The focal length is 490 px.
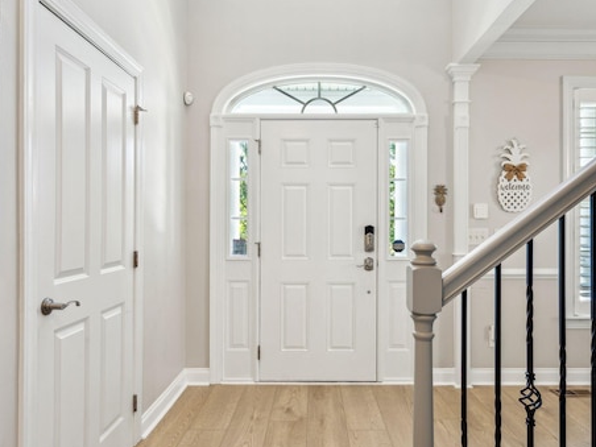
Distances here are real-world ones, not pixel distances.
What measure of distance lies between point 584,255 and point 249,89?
298 centimetres

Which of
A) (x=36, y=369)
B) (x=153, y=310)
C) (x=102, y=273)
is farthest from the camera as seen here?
(x=153, y=310)

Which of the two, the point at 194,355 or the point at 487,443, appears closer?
the point at 487,443

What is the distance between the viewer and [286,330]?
3.84 m

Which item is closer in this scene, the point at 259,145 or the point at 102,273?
the point at 102,273

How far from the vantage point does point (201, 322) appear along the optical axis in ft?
12.7

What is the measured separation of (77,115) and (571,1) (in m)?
3.32

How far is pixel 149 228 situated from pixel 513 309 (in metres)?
2.80

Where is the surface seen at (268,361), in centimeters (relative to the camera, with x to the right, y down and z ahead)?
(-23, 110, 384)

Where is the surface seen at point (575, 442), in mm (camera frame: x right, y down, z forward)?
(1578, 1244, 2690)

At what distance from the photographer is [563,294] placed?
1347mm

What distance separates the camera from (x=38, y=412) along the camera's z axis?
1.82m

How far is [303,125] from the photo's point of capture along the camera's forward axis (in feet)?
12.6

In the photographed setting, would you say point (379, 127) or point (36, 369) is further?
point (379, 127)

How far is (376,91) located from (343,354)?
2.13 metres

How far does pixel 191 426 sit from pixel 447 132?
2822 millimetres

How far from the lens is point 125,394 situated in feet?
8.66

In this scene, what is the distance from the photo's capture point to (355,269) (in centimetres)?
382

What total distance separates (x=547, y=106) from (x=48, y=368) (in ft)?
12.6

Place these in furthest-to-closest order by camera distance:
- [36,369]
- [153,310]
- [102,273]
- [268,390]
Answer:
[268,390] > [153,310] > [102,273] > [36,369]

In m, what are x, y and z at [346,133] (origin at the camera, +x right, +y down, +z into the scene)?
(0.38, -0.71, 3.83)

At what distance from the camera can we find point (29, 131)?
1749 millimetres

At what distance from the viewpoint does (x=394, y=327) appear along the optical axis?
12.5ft
